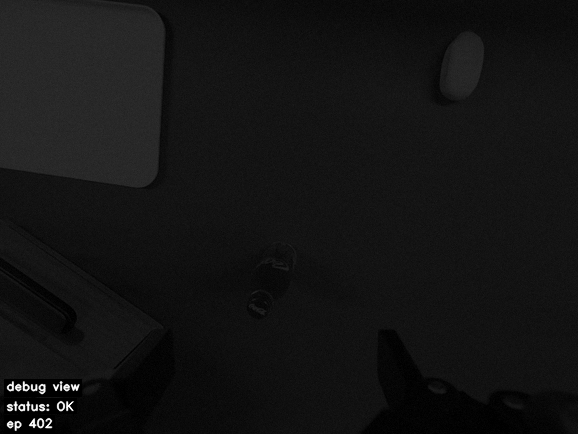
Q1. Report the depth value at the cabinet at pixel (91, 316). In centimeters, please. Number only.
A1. 53.8

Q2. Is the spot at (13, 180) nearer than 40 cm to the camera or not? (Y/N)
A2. N

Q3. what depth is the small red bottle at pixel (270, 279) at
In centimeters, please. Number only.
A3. 43.9

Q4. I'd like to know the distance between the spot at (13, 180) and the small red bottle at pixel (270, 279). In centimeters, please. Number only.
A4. 49.0

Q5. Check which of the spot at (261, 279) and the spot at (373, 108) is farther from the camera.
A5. spot at (373, 108)

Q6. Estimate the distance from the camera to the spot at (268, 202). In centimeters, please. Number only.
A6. 55.9

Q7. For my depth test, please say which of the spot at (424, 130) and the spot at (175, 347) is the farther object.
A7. spot at (175, 347)

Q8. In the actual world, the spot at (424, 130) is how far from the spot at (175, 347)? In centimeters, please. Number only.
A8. 55.8

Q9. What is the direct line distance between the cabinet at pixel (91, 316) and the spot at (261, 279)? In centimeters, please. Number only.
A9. 30.1

